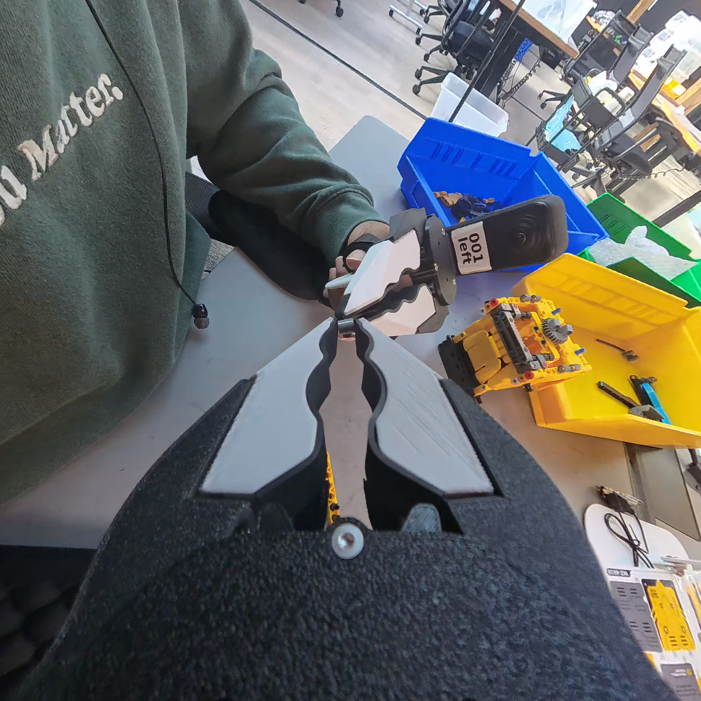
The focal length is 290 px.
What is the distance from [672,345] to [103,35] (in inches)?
28.48

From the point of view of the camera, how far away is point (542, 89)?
4188mm

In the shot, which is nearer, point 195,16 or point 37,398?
point 37,398

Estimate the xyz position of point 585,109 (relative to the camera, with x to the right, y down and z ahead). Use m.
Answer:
(1.430, -1.466, 1.790)

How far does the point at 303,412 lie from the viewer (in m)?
0.08

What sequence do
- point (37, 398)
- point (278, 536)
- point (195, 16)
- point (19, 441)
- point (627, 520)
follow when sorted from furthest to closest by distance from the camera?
point (627, 520) > point (195, 16) > point (19, 441) > point (37, 398) > point (278, 536)

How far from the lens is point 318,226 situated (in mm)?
295

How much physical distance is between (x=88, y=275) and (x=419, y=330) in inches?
7.51

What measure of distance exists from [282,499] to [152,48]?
0.25 metres

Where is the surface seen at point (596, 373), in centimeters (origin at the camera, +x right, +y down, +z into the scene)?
(37.9, 3.5, 45.4)

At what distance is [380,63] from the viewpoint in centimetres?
263.3

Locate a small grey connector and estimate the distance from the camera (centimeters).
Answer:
(346, 328), 14.7 centimeters

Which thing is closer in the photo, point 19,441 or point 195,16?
point 19,441

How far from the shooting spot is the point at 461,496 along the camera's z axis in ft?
0.21

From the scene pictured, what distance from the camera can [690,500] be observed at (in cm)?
41.2

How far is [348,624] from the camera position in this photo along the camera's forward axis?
0.04 metres

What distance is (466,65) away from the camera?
2.52 meters

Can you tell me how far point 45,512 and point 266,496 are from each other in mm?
220
